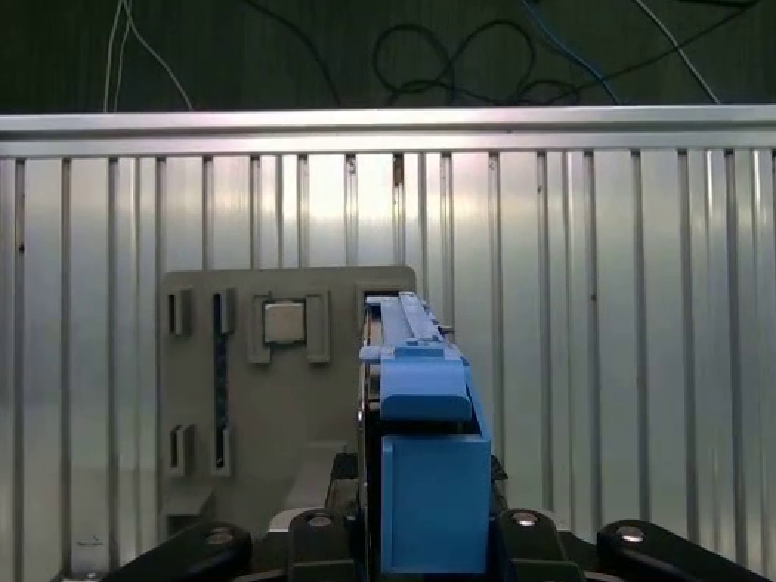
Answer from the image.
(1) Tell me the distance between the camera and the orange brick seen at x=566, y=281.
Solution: This image doesn't seem to have an orange brick in it.
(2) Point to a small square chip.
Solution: x=284, y=322
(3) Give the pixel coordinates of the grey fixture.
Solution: x=237, y=404
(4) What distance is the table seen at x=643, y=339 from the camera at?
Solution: 48.7cm
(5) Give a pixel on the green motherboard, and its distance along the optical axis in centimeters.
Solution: I can't find the green motherboard in this picture.
